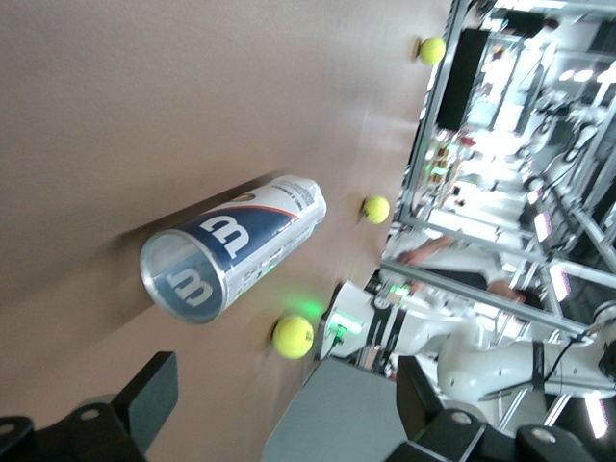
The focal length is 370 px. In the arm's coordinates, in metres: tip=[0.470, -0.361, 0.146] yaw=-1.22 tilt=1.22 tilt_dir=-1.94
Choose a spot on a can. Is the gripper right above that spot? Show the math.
Can: pixel (199, 264)
Going straight down, the gripper lands at: (54, 267)
Gap right in the image ≈ 0.061 m
Gap up in the image ≈ -0.036 m
Image right, in the arm's axes = (cos(yaw), sin(yaw)) = (cos(-1.22), sin(-1.22)) = (0.344, -0.939)
Image up, in the arm's axes = (-sin(yaw), cos(yaw)) = (0.939, 0.344)
Move = gap right * image right + gap up * image up = 0.061 * (0.344, -0.939) + (-0.036) * (0.939, 0.344) = (-0.013, -0.070) m
Goal = tip + move = (0.470, -0.361) + (-0.013, -0.070) = (0.457, -0.431) m
Length of the move = sqrt((-0.013)^2 + (-0.070)^2) = 0.071 m
Lined up (within 0.02 m)? 0.071 >= 0.02, so no
